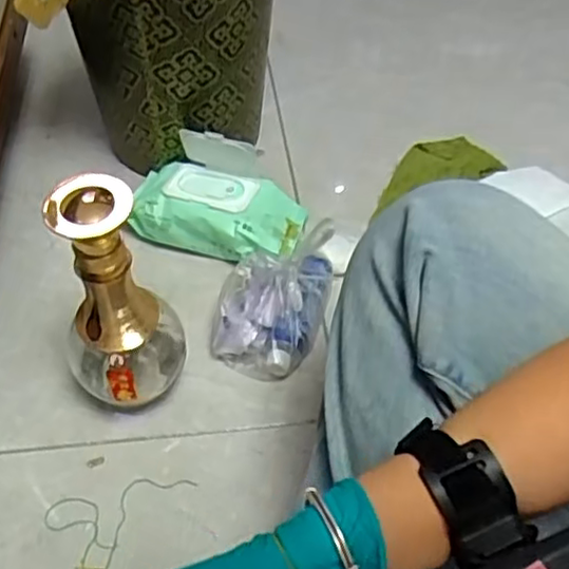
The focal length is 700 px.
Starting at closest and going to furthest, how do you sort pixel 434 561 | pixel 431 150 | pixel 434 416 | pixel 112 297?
1. pixel 434 561
2. pixel 434 416
3. pixel 112 297
4. pixel 431 150

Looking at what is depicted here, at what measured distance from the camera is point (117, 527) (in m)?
0.57

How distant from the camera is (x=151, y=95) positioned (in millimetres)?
718

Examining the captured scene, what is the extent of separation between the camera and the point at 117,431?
0.63 meters

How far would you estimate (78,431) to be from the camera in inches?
24.57

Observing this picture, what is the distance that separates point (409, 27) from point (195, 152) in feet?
1.49

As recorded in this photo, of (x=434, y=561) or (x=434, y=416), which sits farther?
(x=434, y=416)

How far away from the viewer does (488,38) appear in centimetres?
101.4

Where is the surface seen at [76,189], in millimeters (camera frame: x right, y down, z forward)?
(-148, -67, 485)

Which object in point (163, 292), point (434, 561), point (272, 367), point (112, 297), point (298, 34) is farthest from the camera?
point (298, 34)

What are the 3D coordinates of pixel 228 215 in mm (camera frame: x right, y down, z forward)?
(-59, -71, 718)

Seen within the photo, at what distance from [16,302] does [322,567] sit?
494 millimetres

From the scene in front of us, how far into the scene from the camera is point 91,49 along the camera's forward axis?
0.69 m

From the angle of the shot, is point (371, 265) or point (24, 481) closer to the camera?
point (371, 265)

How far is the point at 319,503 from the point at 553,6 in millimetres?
957

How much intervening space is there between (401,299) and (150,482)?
296mm

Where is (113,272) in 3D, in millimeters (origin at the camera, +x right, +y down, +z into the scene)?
(-129, -9, 518)

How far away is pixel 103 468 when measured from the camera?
603mm

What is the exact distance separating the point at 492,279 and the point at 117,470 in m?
0.36

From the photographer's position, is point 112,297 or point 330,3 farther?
point 330,3

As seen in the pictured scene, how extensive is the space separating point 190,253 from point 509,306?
0.42m

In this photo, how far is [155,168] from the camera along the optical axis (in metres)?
0.81

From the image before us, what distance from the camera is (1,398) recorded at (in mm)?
640
